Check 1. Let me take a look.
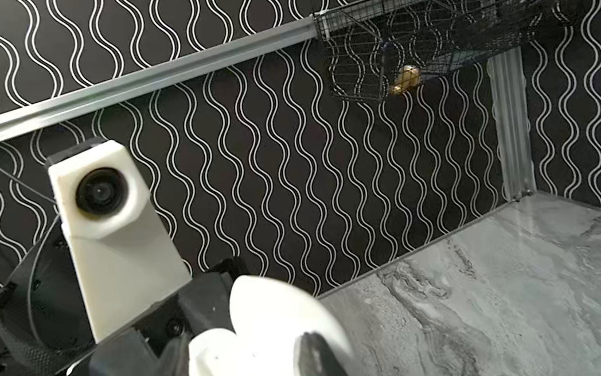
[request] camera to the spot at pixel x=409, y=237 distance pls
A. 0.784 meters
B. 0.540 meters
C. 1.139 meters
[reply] A
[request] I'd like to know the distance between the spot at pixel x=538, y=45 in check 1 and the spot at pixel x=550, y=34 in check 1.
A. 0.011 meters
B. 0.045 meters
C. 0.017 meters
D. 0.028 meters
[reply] D
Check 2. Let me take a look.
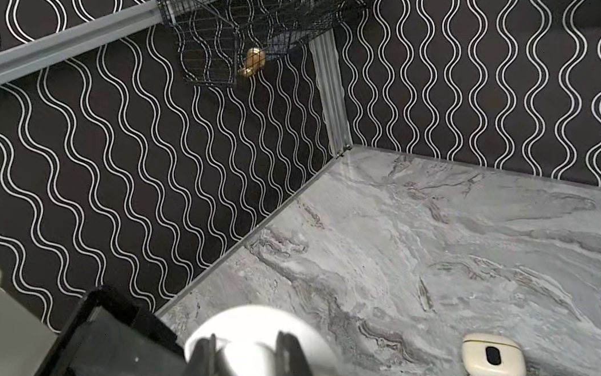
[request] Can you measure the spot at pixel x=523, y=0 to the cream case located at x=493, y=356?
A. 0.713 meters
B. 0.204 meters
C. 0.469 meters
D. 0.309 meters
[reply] C
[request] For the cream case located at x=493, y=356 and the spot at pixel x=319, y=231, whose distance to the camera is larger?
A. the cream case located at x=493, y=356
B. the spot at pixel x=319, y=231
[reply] B
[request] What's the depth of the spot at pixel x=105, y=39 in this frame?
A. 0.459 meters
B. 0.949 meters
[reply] A
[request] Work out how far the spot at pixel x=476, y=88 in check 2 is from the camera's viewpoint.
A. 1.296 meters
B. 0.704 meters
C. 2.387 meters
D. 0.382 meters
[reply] B
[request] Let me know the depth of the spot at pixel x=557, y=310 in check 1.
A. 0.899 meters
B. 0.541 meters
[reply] B
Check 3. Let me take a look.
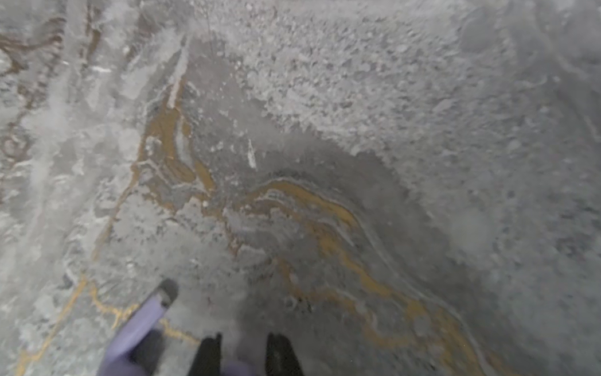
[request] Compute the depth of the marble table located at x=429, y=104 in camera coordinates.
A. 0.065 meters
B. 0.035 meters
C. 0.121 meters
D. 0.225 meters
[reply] C
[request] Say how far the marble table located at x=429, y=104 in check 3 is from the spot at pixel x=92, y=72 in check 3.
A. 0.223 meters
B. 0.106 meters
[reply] B
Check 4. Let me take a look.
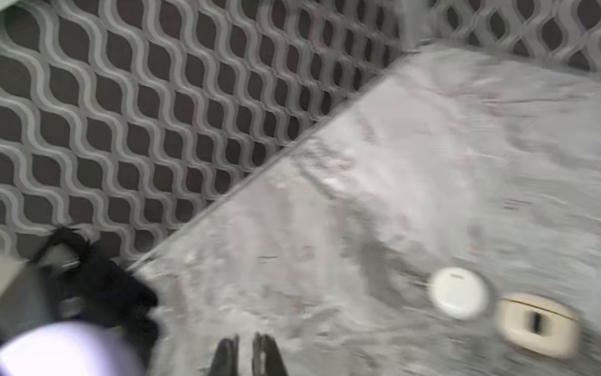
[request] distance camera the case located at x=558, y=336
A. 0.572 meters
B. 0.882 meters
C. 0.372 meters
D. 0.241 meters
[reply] C
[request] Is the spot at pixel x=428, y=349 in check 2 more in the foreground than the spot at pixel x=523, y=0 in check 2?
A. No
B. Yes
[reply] B
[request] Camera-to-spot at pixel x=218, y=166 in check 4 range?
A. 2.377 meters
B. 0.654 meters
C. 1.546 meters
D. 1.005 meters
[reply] B
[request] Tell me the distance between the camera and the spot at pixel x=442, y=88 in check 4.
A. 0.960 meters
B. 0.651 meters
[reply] B
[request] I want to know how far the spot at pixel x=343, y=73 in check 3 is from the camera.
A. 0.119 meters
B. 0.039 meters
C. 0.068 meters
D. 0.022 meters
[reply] A
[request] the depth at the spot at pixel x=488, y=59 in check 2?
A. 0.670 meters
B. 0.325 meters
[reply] A
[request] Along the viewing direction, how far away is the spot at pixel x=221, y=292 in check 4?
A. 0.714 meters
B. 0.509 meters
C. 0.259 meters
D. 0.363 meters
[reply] B
